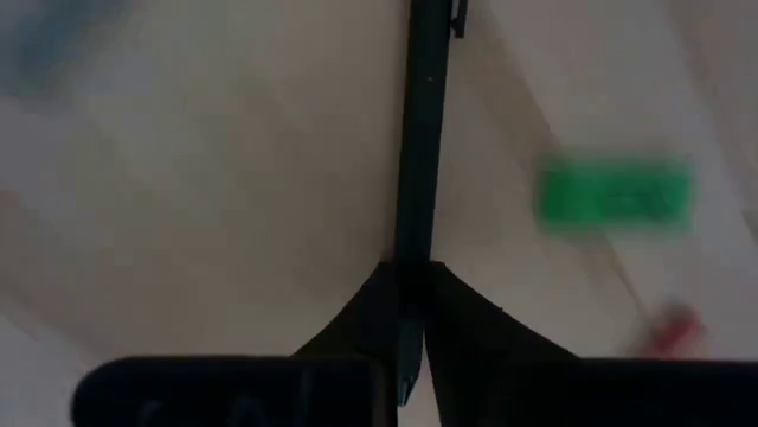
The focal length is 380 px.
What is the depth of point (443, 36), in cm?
9.4
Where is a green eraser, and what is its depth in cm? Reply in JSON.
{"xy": [616, 195], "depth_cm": 11.4}
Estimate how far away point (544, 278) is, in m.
0.12
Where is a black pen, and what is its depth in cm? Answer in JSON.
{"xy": [417, 144], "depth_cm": 9.9}
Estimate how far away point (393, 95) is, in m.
0.10
